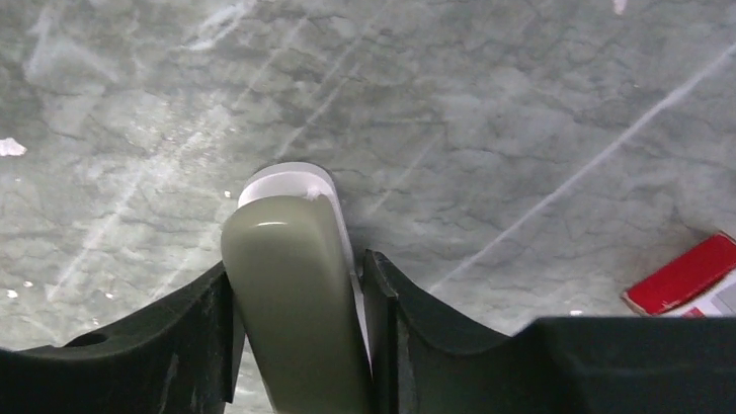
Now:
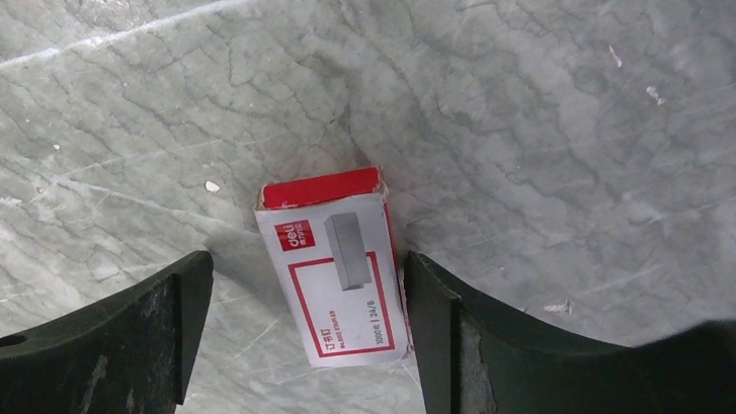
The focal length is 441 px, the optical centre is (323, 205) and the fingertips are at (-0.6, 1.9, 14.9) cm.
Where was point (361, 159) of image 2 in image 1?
[700, 234]
